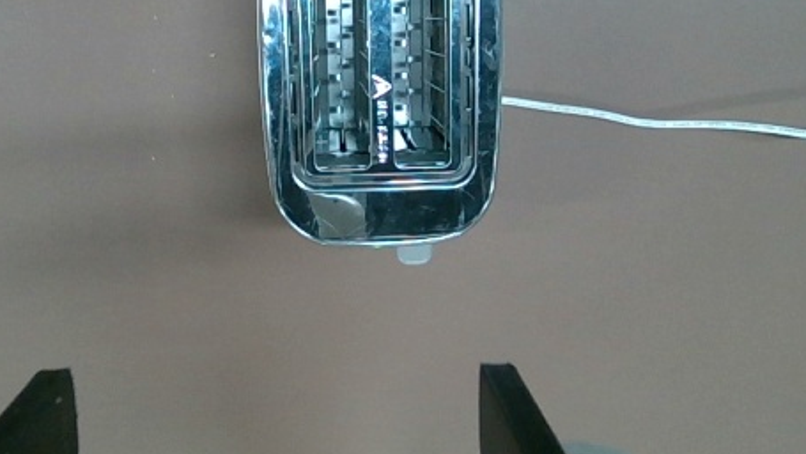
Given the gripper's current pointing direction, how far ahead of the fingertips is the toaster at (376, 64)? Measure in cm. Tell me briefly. The approach-axis offset between the TCP and the toaster at (376, 64) is 29 cm.
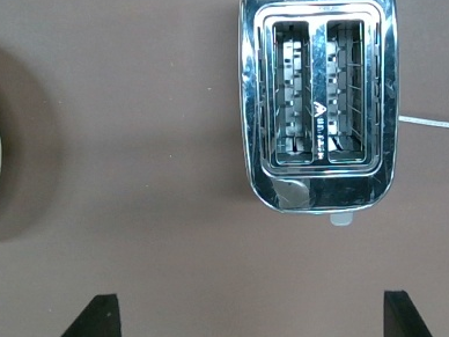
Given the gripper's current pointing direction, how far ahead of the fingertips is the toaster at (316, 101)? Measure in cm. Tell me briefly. The approach-axis offset between the TCP and the toaster at (316, 101) is 29 cm.
